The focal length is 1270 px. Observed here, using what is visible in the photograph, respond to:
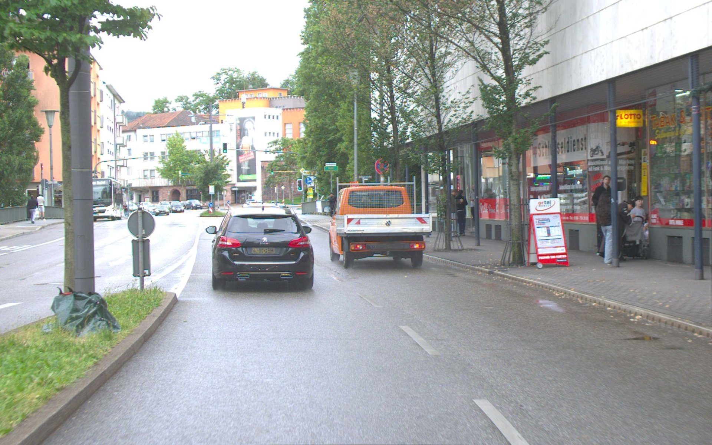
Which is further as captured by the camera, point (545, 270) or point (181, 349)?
point (545, 270)

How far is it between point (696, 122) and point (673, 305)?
895 centimetres

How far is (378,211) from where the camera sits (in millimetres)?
30433

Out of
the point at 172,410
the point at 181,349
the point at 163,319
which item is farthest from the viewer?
the point at 163,319

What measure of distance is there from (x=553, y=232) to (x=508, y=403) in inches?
671

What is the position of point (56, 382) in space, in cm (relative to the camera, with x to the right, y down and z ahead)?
(-222, 122, 947)

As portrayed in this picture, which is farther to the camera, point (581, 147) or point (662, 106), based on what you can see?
point (581, 147)

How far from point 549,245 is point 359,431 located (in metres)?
18.4

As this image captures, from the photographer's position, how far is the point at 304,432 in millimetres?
8557

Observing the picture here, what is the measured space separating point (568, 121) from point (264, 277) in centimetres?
1107

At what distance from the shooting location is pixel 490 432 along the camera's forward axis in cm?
873

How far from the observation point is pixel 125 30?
13363 millimetres

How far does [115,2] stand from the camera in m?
13.3

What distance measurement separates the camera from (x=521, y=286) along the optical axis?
76.2ft

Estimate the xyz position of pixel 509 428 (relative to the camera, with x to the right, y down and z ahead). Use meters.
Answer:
(1.08, 1.45, 8.80)

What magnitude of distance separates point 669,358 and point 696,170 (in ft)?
45.7

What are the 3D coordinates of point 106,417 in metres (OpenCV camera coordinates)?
(-1.76, 1.41, 9.03)

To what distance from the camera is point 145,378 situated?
1110 cm

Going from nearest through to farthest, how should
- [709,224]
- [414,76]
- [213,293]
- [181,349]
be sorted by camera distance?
[181,349], [213,293], [709,224], [414,76]

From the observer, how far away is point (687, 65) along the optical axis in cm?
2263

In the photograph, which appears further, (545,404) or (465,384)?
(465,384)

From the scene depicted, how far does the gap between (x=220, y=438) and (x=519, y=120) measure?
66.9ft

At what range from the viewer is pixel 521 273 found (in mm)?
25032
